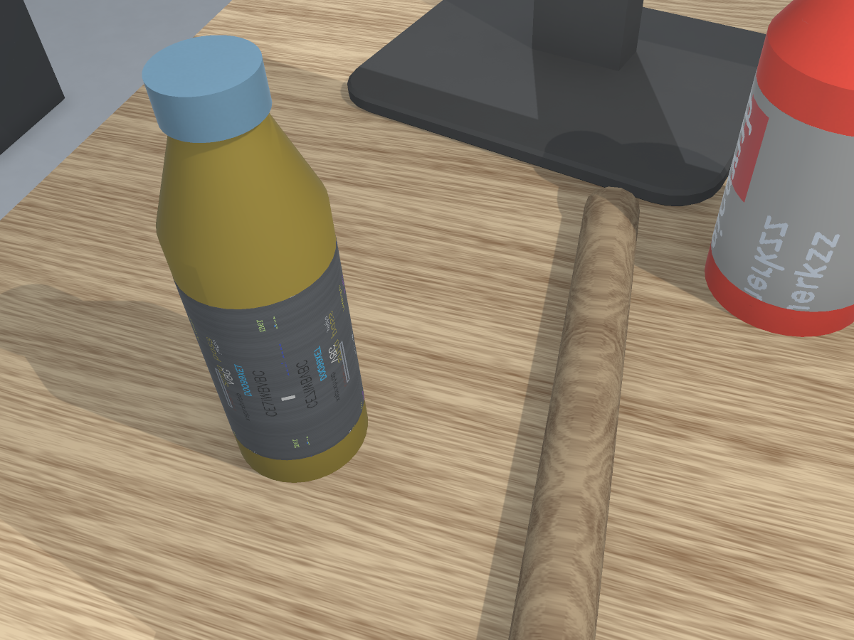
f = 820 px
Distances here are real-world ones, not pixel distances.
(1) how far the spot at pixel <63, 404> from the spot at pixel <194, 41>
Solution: roughly 7.1 in
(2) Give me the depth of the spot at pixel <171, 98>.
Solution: roughly 7.7 in
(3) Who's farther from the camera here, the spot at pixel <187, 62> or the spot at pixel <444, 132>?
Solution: the spot at pixel <444, 132>
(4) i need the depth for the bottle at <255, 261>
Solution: roughly 8.7 in
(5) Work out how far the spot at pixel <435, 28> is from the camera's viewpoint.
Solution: roughly 20.0 in
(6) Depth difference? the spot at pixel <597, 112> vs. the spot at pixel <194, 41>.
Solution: roughly 8.8 in
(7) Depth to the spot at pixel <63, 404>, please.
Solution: roughly 13.1 in
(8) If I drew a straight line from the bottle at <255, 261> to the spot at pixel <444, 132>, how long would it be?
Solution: roughly 9.5 in
